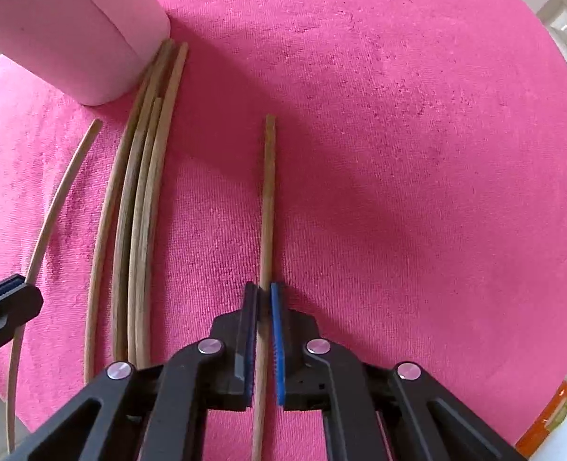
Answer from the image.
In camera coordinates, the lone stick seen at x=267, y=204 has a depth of 0.125 meters.
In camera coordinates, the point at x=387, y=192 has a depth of 0.124 meters.
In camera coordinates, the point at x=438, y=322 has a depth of 0.120 meters.
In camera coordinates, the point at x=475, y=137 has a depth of 0.121 meters.
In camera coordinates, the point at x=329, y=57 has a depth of 0.126 meters.
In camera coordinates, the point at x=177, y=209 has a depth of 0.129 meters.
